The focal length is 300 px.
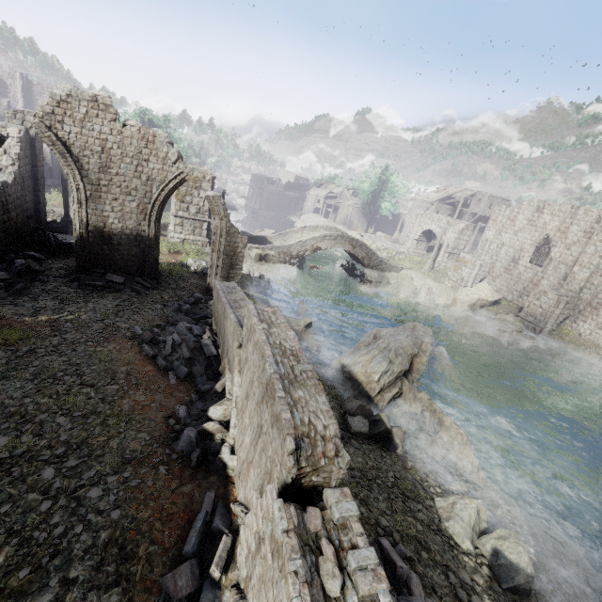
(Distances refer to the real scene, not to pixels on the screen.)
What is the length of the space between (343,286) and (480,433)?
19712 mm

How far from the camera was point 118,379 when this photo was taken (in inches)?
321

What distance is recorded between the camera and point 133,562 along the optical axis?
445 cm

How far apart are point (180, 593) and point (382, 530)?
12.8 ft

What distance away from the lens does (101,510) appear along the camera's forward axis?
504 centimetres

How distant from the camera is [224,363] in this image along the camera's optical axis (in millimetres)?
8750

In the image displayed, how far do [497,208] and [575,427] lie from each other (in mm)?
23970

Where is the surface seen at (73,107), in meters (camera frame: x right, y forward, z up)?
(-8.61, 11.41, 7.32)

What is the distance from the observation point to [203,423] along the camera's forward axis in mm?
7090

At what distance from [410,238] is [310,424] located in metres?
42.6

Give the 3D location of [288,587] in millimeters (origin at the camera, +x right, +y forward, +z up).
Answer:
(-104, 2469, -2349)

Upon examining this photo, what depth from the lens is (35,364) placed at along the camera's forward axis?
7949 millimetres

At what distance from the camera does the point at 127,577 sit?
169 inches

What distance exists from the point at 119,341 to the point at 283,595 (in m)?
9.31

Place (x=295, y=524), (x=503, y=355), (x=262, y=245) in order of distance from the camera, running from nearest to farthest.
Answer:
(x=295, y=524) → (x=503, y=355) → (x=262, y=245)

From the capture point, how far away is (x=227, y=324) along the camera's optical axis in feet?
30.0

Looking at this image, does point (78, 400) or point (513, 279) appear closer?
point (78, 400)

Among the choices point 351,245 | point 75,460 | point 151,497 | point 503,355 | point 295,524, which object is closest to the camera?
point 295,524

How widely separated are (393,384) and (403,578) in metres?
7.99

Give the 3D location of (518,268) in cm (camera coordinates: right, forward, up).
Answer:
(2175, 3006, 324)

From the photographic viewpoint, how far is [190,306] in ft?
43.6

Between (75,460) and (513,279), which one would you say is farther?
(513,279)

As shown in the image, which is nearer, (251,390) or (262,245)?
(251,390)
